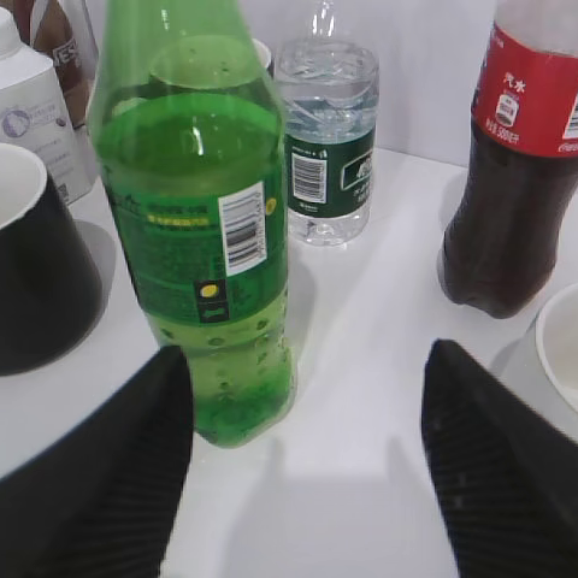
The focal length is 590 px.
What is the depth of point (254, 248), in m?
0.195
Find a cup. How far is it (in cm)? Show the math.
Pixel: (13, 273)
Edges: (15, 146), (15, 372)
Span in the image = 372 - 146 = 226 px
Real span ≈ 11.2 cm
Depth = focal length × real span / span in the image = 590 × 11.2 / 226 = 29.2 cm
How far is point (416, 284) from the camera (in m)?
0.344
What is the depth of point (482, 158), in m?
0.272
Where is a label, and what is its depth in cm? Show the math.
Pixel: (543, 102)
Edges: (544, 155), (561, 56)
Span in the image = √((561 - 544)² + (155 - 56)²) = 100 px
Real span ≈ 4.2 cm
Depth = focal length × real span / span in the image = 590 × 4.2 / 100 = 24.8 cm
